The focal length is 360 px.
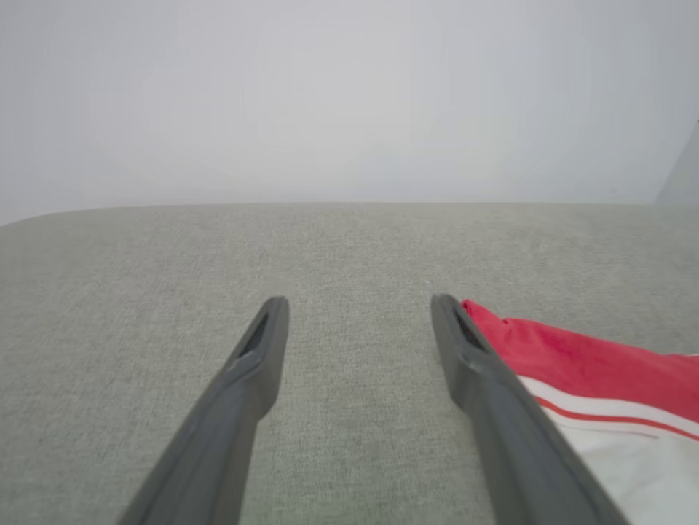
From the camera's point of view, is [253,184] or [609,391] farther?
[253,184]

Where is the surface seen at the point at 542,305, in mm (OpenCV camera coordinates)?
(142, 31, 261)

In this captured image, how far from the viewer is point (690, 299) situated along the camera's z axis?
26.9 cm

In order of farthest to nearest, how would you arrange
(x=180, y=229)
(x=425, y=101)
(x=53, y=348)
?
1. (x=425, y=101)
2. (x=180, y=229)
3. (x=53, y=348)

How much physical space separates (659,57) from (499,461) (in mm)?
751

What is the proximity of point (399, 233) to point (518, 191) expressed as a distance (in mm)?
387

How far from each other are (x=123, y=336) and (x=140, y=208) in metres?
0.212

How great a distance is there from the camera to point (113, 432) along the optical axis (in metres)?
0.188

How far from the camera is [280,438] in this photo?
7.25 inches

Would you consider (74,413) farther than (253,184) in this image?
No

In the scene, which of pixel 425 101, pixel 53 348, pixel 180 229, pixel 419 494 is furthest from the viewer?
pixel 425 101

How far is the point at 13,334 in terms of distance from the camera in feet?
0.805

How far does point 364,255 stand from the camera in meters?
0.314

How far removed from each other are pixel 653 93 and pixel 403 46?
1.467 feet

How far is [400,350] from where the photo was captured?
0.744 feet

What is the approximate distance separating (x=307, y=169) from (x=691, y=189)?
776mm

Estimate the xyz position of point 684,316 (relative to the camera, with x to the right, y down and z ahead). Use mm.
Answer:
(248, 41, 253)

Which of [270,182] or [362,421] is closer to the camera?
[362,421]

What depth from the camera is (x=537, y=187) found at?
627 millimetres

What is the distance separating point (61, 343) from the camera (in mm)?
237

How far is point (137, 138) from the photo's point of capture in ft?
1.592

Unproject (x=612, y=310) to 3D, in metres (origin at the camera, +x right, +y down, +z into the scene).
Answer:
(0.194, 0.036, 0.257)

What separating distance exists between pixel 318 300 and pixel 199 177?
1.183ft
